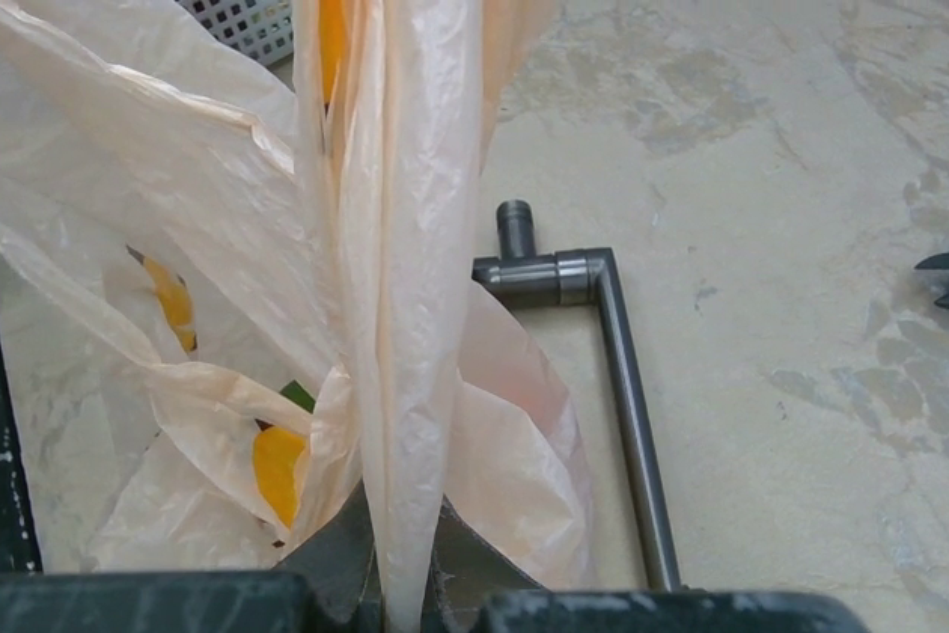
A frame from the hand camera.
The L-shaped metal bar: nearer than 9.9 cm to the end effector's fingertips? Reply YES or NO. NO
